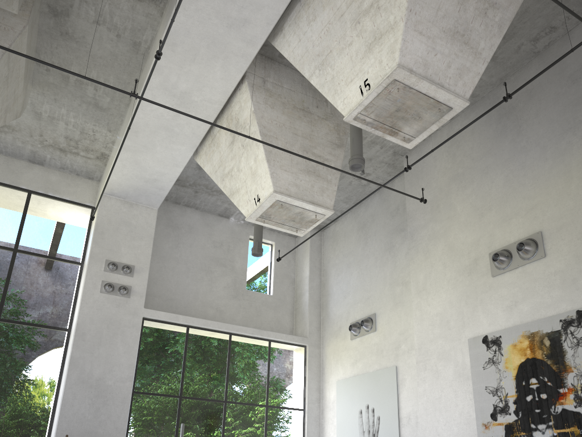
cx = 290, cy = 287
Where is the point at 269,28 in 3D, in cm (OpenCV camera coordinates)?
(-32, -395, 761)

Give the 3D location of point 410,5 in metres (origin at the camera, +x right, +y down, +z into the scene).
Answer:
(1.35, -3.19, 5.65)

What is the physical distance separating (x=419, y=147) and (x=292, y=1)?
4836 millimetres

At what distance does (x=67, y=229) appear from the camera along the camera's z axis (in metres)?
59.3

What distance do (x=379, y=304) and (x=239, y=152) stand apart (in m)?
5.20

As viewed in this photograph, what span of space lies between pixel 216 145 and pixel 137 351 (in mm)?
5029

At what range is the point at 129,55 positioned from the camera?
914cm

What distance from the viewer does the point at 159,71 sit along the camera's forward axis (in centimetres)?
848

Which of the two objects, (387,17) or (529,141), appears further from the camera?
(529,141)

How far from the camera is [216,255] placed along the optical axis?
46.5 feet

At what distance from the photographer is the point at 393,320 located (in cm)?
1157

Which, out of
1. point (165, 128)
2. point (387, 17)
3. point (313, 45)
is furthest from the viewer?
point (165, 128)

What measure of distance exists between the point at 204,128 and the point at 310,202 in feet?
9.71

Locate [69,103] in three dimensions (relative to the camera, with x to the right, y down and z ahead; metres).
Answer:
(-4.61, -3.83, 10.36)

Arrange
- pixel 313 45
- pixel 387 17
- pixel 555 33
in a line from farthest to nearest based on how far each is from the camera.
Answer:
pixel 555 33
pixel 313 45
pixel 387 17

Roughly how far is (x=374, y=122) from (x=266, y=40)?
10.9 feet

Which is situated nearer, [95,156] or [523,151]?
[523,151]

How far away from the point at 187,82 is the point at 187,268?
231 inches

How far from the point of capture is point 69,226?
2342 inches

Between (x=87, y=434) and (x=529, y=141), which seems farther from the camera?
(x=87, y=434)

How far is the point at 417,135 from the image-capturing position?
22.7 feet

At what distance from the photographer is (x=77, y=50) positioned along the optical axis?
9.07 meters

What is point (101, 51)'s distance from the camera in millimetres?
9064
